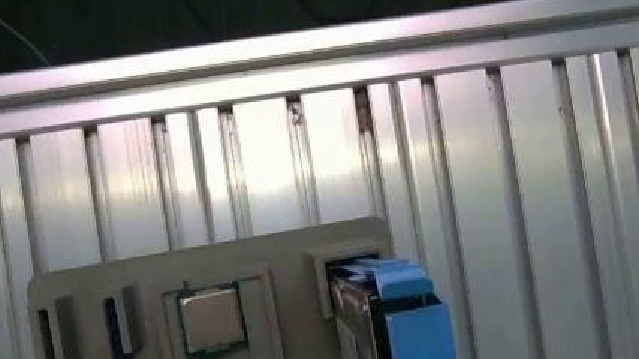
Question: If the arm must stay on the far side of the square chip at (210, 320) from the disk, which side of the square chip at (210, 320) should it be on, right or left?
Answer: left

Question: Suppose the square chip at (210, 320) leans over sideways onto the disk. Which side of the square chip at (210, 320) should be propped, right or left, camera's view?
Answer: right

